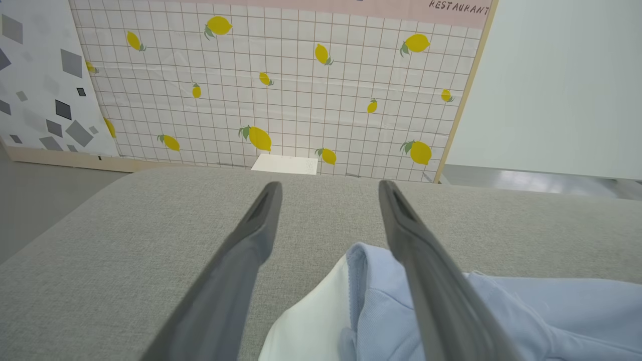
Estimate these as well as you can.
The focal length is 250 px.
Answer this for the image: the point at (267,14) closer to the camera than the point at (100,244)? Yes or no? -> No
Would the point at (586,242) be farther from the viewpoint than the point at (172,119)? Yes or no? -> No
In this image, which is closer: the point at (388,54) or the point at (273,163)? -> point at (388,54)
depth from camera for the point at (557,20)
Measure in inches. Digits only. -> 31.5
